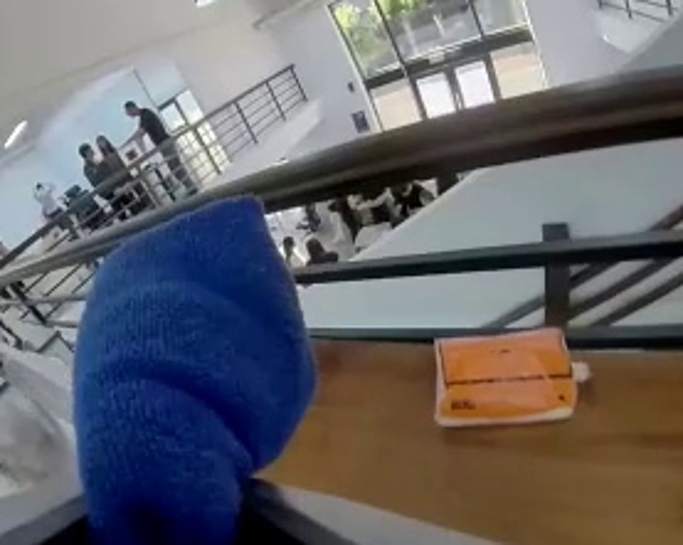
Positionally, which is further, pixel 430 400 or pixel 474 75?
pixel 474 75

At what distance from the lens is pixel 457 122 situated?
51.4 centimetres

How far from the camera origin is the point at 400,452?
46.5cm

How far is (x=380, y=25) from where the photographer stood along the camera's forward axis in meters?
6.825

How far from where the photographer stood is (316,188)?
62.4 centimetres

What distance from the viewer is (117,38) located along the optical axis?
3788 millimetres

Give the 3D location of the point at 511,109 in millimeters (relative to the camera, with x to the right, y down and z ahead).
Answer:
(226, -202, 483)

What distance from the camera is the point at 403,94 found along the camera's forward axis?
7575 mm

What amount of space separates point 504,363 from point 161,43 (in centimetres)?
588.1

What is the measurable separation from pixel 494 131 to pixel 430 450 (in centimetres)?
40.0

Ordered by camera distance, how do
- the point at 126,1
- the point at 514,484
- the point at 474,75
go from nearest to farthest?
the point at 514,484, the point at 126,1, the point at 474,75

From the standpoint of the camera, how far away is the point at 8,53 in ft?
8.388

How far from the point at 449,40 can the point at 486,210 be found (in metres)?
6.112

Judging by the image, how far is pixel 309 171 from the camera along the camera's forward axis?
616 millimetres

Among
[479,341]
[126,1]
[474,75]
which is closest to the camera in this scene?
[479,341]

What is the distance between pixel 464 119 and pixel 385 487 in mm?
468

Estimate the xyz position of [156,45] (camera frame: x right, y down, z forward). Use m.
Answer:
(-2.324, -3.305, 4.395)

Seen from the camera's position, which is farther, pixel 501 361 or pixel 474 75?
pixel 474 75

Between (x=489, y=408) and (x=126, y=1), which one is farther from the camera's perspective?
(x=126, y=1)

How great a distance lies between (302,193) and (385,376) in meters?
0.323

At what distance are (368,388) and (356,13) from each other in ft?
26.392

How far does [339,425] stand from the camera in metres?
0.523

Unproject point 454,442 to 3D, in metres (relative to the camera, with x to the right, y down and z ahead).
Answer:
(0.148, 0.201, 0.457)
